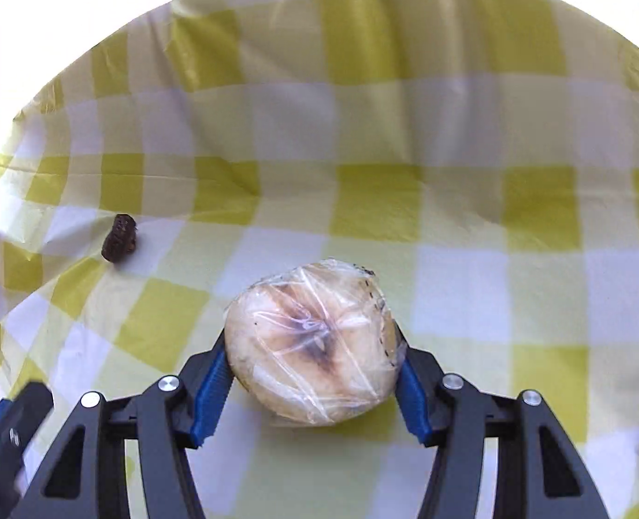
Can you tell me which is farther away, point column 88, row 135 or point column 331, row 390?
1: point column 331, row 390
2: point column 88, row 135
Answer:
2: point column 88, row 135
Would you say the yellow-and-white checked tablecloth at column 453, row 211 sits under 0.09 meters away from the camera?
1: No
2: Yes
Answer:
1: No
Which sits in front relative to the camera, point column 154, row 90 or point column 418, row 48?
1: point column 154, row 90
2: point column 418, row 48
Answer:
2: point column 418, row 48
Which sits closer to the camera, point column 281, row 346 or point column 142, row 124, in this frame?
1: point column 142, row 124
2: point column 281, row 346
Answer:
2: point column 281, row 346
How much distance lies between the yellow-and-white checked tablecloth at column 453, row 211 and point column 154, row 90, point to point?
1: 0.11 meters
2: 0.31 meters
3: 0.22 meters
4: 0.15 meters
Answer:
3: 0.22 meters
